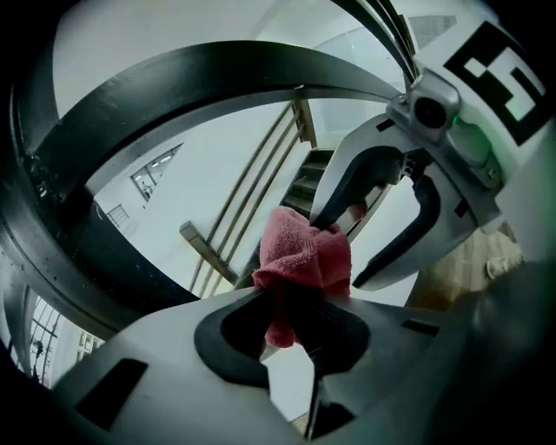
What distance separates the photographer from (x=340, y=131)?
294.2 cm

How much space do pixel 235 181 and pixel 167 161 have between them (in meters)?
0.788

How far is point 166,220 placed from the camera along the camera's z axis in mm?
1219

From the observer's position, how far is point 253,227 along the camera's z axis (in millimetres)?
1872

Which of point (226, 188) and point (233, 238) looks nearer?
point (226, 188)

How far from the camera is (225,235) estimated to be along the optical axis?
169.8cm

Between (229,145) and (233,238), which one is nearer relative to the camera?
(229,145)

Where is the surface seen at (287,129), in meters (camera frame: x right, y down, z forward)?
(0.092, -1.273, 1.569)

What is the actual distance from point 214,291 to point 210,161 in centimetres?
195.3

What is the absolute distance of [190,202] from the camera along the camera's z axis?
1.313 m

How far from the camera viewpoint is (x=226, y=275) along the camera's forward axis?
6.120 feet

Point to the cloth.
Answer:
(305, 252)

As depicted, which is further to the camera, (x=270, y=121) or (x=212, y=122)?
(x=270, y=121)

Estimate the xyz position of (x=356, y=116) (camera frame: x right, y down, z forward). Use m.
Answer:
(1.822, -2.579, 2.372)

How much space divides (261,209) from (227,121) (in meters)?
1.186

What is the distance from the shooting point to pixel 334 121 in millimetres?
2875

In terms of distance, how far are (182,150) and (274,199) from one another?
1270mm

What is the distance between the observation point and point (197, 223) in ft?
4.737
